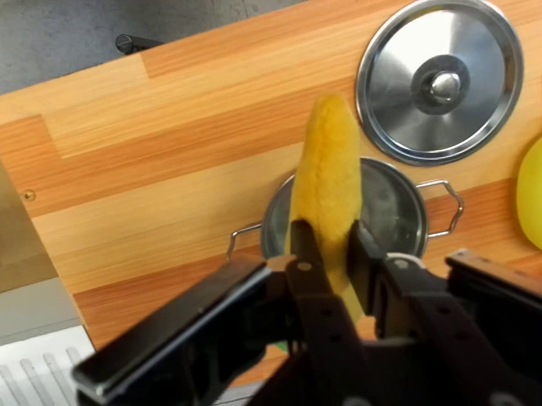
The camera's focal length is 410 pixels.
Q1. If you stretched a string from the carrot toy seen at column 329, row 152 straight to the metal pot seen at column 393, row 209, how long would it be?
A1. approx. 103 millimetres

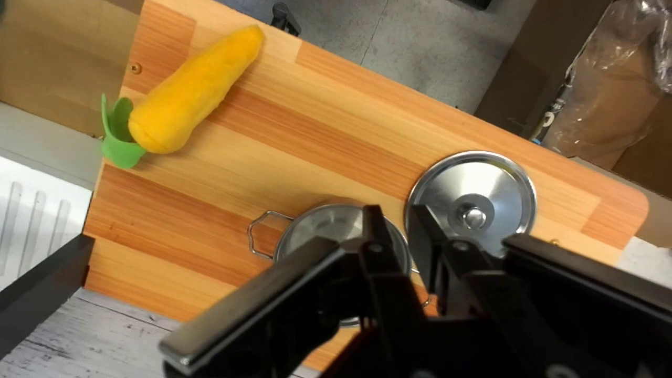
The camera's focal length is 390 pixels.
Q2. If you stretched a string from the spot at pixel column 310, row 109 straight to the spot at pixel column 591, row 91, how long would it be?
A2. approx. 878 millimetres

